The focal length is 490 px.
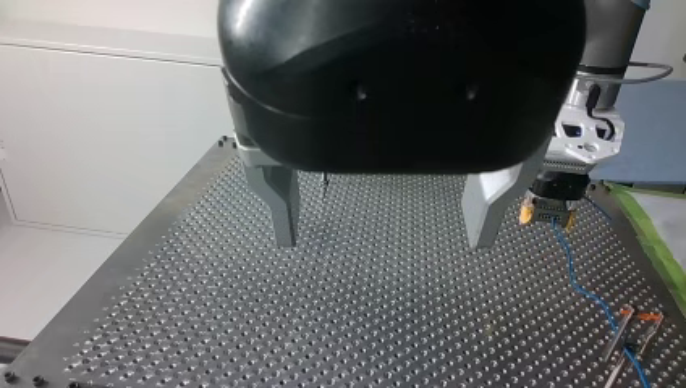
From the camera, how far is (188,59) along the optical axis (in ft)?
4.849

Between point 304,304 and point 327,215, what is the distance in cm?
22.5

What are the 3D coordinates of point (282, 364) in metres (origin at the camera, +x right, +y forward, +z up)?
(-0.073, 0.541, -0.171)

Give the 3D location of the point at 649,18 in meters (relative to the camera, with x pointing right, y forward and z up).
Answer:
(0.884, 1.444, 0.561)

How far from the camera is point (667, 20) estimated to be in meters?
1.444

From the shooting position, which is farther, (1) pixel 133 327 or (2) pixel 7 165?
(2) pixel 7 165

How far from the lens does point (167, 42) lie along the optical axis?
5.137ft

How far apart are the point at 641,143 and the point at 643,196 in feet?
0.717

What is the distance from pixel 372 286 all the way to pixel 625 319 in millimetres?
323

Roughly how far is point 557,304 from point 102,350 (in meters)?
0.567

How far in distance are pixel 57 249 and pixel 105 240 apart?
6.29 inches

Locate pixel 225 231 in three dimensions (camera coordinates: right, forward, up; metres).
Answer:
(-0.189, 0.756, -0.035)

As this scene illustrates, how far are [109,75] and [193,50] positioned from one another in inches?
10.77

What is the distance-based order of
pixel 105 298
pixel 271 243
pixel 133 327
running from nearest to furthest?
pixel 133 327 → pixel 105 298 → pixel 271 243

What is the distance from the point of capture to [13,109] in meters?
1.623

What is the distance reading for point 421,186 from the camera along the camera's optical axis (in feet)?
3.100

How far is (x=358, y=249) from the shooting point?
0.745 metres

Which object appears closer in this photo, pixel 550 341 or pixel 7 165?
pixel 550 341

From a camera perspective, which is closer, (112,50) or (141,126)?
(112,50)

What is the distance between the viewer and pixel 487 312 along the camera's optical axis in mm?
643

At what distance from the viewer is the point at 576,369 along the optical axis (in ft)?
1.871

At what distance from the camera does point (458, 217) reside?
0.853m

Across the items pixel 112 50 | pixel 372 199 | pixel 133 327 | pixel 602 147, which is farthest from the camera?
pixel 112 50
